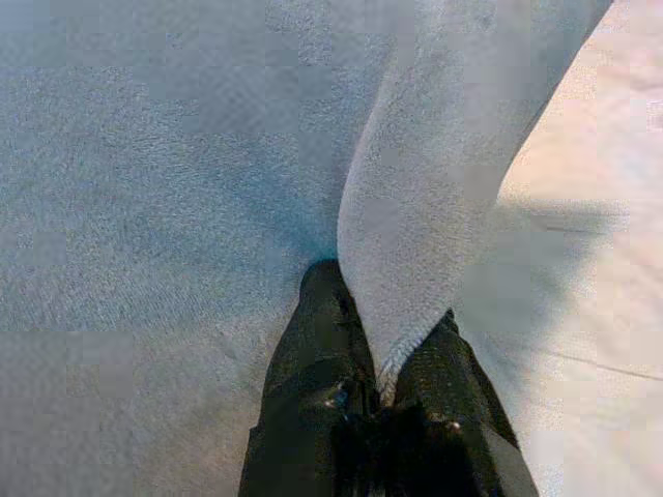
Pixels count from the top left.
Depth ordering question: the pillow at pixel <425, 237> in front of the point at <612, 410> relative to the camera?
Yes
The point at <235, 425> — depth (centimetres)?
7.4
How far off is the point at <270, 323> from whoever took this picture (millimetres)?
91
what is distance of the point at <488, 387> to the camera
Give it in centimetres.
6.5
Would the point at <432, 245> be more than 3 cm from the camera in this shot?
Yes
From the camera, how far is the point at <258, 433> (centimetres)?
6.2
